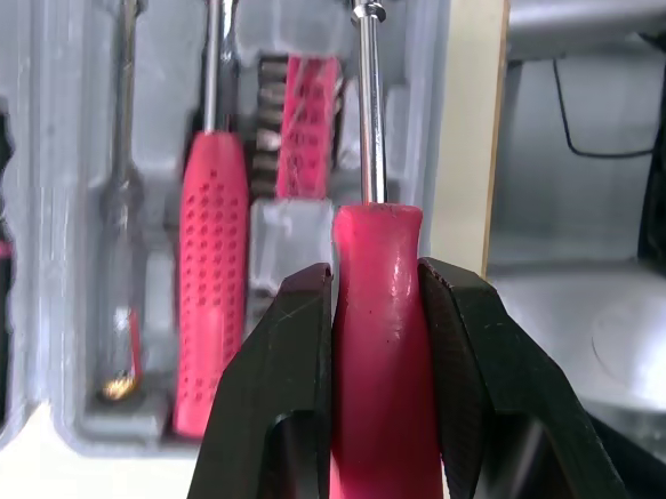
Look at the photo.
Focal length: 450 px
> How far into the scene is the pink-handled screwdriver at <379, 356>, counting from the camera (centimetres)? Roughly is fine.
8 centimetres
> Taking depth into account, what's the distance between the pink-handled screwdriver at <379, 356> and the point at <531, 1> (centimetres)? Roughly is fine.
32 centimetres
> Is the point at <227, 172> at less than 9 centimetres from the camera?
nope
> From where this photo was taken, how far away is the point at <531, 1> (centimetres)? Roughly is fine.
30 centimetres
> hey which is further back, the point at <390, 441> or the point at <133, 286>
the point at <133, 286>
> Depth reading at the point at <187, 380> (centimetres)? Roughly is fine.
15 centimetres
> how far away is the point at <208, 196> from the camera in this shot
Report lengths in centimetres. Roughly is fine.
14 centimetres
